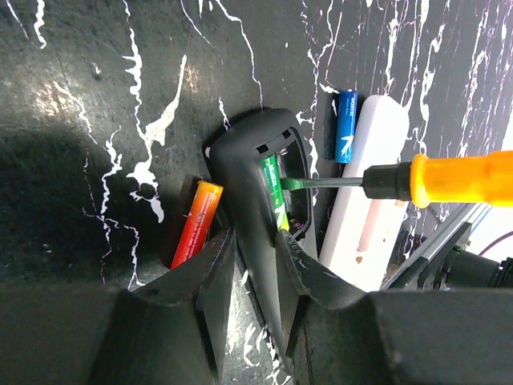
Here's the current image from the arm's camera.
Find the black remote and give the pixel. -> 255,156
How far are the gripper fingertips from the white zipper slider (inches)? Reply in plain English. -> I don't see any white zipper slider in this image.
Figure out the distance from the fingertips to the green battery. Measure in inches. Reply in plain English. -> Distance is 1.2 inches.
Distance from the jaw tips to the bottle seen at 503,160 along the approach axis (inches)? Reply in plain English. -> I'd need a view that shows the bottle, and this one doesn't.
